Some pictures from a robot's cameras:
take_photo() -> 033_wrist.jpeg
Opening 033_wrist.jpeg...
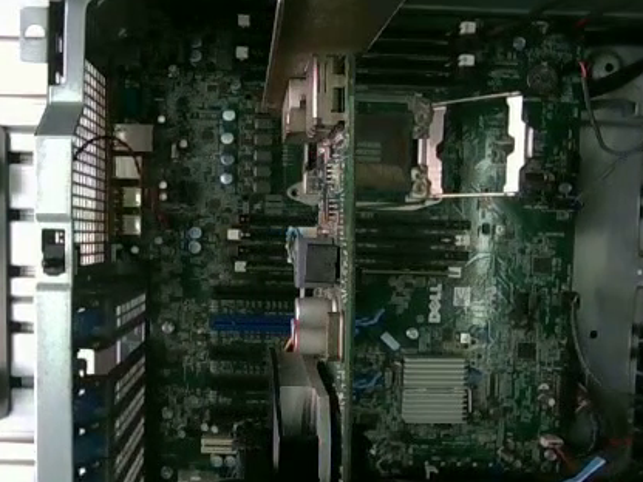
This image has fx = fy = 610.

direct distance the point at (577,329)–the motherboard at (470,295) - 3.3 inches.
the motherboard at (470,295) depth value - 16.5 inches.
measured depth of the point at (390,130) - 16.2 inches.
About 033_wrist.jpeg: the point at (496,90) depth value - 16.5 inches.
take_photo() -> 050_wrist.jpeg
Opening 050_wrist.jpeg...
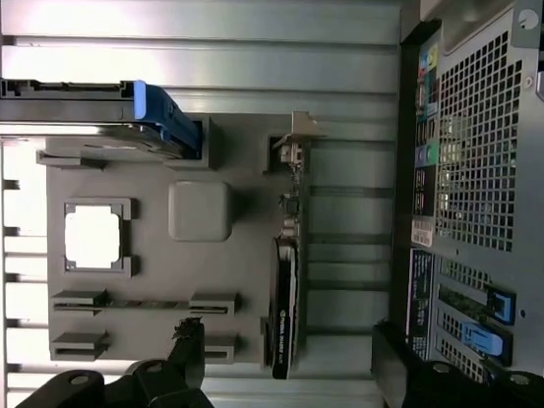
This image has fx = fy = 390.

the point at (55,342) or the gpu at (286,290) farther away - The point at (55,342).
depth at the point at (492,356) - 7.7 inches.
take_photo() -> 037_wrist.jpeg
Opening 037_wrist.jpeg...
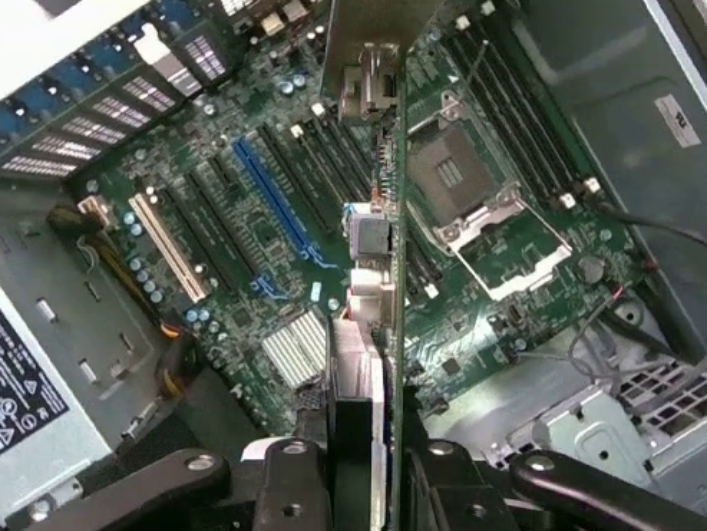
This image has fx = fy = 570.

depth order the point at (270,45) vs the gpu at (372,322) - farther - The point at (270,45).
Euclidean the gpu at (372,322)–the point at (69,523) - 3.2 inches.
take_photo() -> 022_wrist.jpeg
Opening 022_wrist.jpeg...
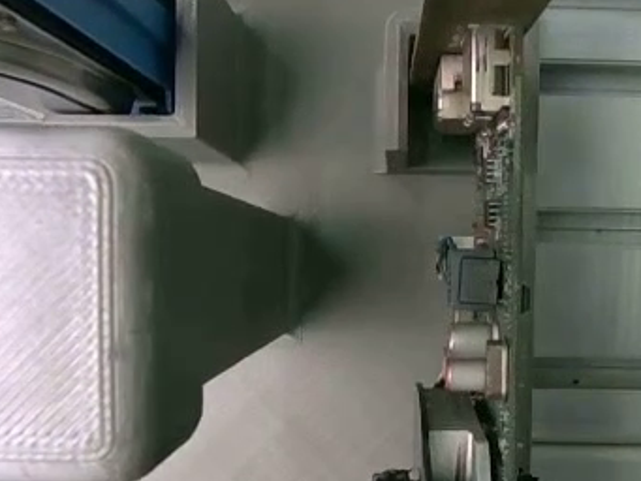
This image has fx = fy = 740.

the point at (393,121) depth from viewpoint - 6.2 inches.
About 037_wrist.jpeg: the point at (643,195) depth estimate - 15.1 inches.
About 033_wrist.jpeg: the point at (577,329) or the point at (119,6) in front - The point at (119,6).
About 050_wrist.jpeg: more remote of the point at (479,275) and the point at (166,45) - The point at (166,45).
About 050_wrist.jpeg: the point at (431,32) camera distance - 11.2 inches.
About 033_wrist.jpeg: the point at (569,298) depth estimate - 16.4 inches.
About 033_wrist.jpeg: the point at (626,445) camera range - 16.7 inches.
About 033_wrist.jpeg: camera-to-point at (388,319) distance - 16.3 inches.
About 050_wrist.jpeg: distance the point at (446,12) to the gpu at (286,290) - 8.3 inches.
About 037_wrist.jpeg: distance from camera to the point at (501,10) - 15.6 inches.
